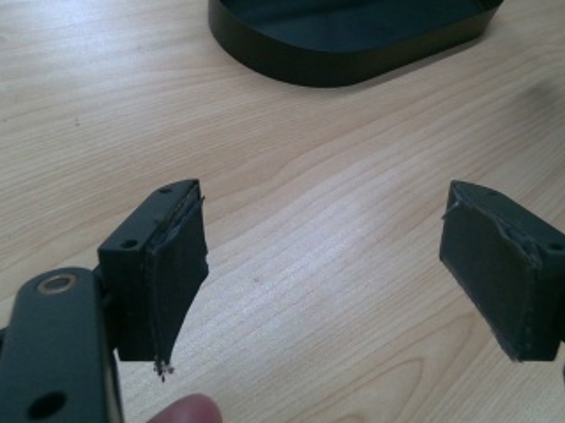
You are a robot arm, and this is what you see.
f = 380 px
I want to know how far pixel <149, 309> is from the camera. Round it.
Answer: Looks like 3 inches.
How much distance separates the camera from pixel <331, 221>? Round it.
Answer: Close to 8 inches.
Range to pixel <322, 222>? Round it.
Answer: Somewhere near 8 inches.
